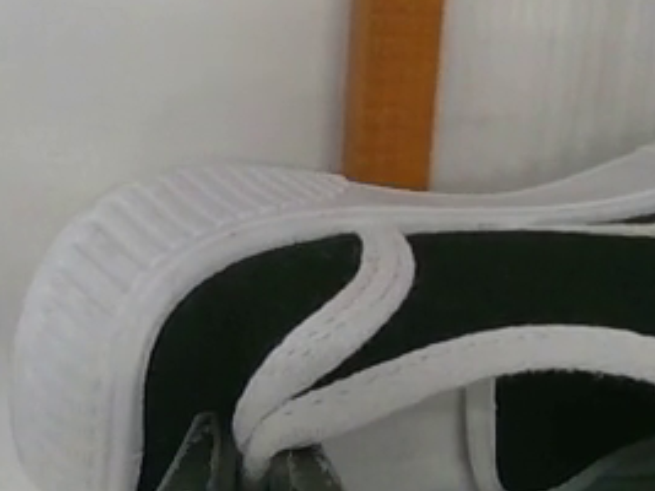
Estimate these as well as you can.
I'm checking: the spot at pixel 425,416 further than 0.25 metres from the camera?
Nope.
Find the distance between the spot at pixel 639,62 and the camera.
About 0.264 metres.
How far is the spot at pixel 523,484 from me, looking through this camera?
About 0.182 metres.
